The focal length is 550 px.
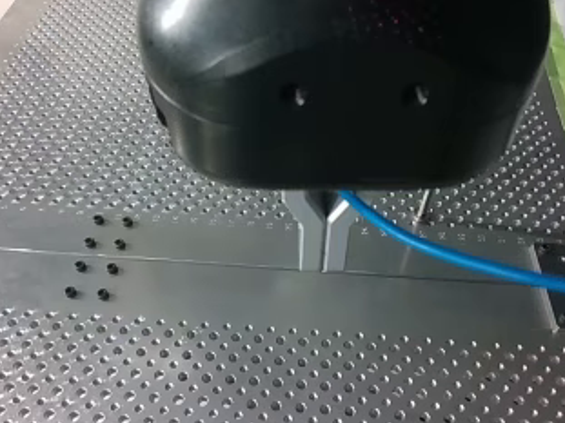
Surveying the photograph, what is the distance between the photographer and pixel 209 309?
0.506 meters

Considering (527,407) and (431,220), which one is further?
(431,220)

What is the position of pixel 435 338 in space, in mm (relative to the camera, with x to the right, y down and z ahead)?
(136, 114, 491)

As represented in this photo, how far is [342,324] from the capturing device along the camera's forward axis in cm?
49.9

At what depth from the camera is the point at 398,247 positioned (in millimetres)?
560

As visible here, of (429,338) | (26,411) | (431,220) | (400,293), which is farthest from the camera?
(431,220)

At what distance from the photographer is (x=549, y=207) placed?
0.602m

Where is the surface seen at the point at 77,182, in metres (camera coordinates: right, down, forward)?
(-0.227, -0.032, 0.612)

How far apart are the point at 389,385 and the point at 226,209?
249 mm

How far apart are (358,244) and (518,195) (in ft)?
0.647

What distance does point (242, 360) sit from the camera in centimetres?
47.3

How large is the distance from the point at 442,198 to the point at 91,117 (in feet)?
1.418

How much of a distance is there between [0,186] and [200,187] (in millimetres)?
217

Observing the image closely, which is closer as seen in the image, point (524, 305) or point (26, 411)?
point (26, 411)

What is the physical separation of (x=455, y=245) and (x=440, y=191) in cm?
7.9

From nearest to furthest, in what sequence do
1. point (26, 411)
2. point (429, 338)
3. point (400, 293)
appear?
point (26, 411)
point (429, 338)
point (400, 293)

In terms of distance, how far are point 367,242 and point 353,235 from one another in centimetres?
1.8

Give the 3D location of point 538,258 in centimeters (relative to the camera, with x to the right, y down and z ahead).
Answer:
(25.5, 4.7, 55.0)

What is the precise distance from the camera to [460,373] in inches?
18.48

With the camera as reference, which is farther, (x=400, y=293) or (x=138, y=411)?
(x=400, y=293)

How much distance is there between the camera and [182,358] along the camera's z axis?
1.550 ft

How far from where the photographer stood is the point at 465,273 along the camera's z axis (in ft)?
1.774

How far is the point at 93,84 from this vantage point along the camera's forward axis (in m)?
0.735
